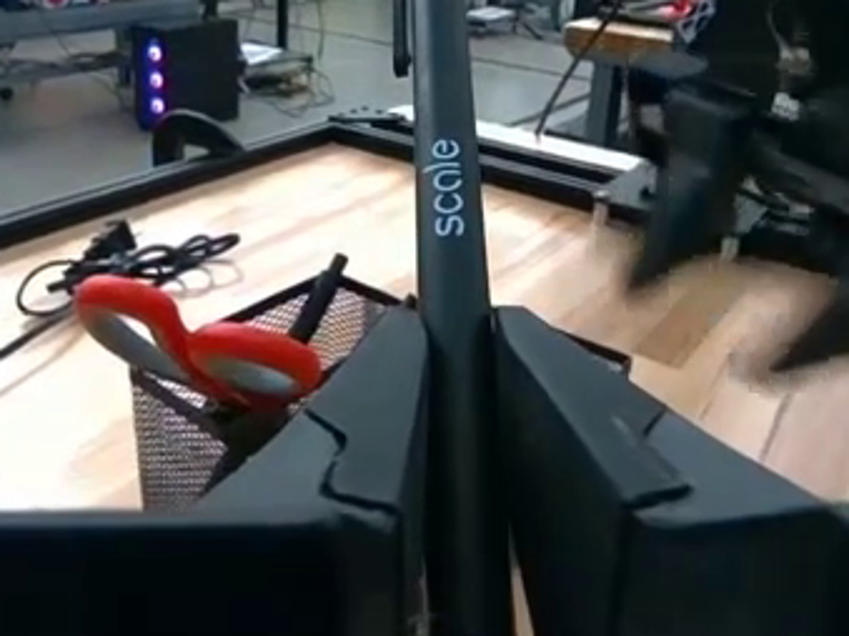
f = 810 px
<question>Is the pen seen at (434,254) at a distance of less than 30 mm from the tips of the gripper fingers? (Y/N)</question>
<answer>Y</answer>
